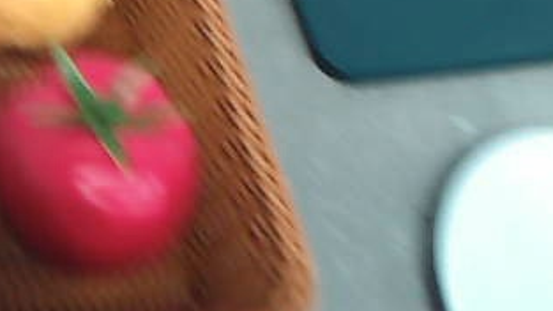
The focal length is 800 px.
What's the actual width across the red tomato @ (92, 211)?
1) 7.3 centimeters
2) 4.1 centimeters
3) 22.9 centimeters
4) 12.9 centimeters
1
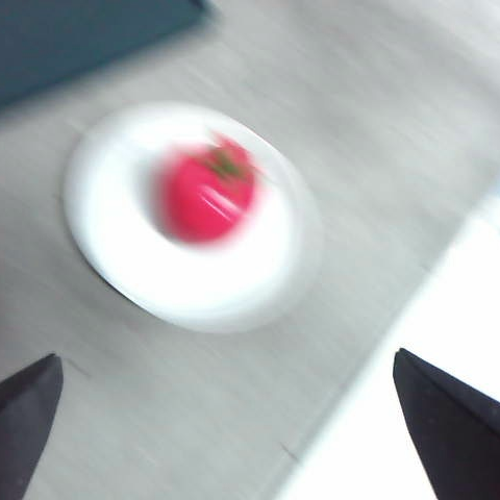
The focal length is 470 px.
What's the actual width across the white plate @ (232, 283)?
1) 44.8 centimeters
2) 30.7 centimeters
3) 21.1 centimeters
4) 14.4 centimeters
3
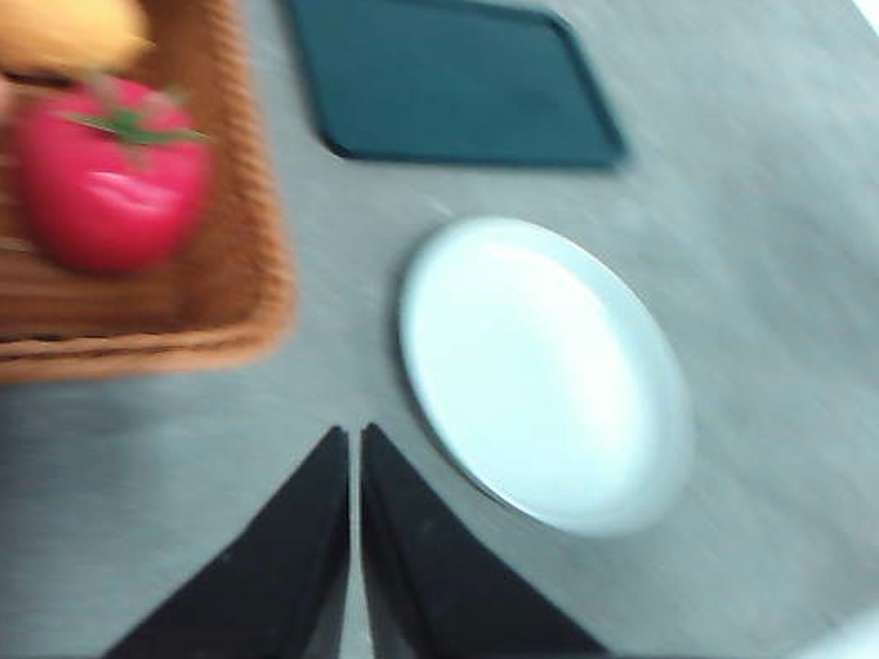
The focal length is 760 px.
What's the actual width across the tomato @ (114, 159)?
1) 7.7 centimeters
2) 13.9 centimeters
1
